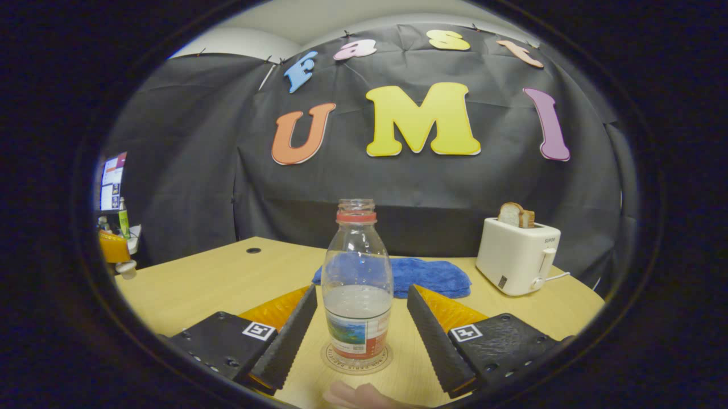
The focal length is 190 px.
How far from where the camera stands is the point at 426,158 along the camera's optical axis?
50.5cm

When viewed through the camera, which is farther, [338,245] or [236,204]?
[236,204]

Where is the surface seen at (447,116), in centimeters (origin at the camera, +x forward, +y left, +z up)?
(46.1, -25.5, 32.7)

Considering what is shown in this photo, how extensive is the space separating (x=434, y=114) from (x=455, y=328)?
604 mm

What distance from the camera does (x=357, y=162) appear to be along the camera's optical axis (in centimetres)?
59.8

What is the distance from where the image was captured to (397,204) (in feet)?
1.79

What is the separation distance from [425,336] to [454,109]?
2.043 ft

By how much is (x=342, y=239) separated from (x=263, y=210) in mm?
838

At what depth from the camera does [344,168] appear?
0.62 metres

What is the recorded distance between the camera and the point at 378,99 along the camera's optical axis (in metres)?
0.56

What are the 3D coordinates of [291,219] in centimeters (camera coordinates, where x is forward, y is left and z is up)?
(73.4, 31.2, -5.2)

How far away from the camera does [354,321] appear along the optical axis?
11.9 cm

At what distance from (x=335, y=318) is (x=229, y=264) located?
1.524 ft

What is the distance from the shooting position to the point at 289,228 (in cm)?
74.5

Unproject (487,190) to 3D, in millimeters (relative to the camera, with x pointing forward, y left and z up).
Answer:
(434, -346, 60)

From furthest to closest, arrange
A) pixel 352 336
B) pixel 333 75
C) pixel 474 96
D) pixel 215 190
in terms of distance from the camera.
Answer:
pixel 215 190 → pixel 333 75 → pixel 474 96 → pixel 352 336

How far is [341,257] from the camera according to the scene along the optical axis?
131 mm

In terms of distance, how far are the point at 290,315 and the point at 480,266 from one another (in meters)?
0.49

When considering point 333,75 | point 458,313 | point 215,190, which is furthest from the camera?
point 215,190

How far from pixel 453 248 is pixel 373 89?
0.71 meters

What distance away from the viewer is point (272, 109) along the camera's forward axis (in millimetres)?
852

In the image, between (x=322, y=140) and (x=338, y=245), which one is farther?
(x=322, y=140)

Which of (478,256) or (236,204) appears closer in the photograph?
(478,256)
